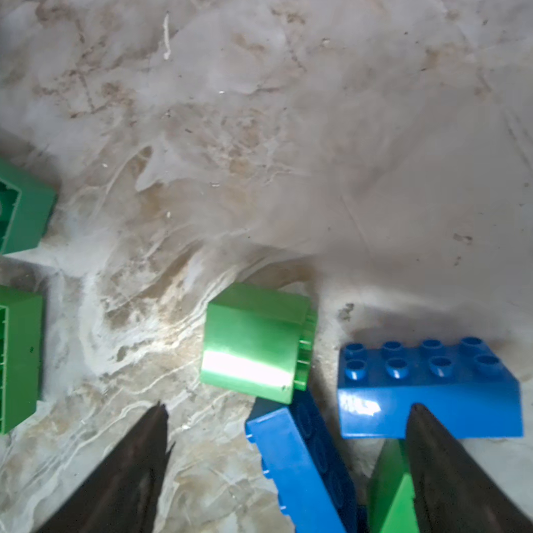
1. If the picture were rotated 90 degrees to the right, would the green square brick at (255,342) sit above or below the blue long brick at (430,386)?
A. above B. below
A
2. Which way would a fan aimed from the blue long brick at (430,386) at the green square brick at (255,342) push the air, right or left as seen by the camera?
A. right B. left
B
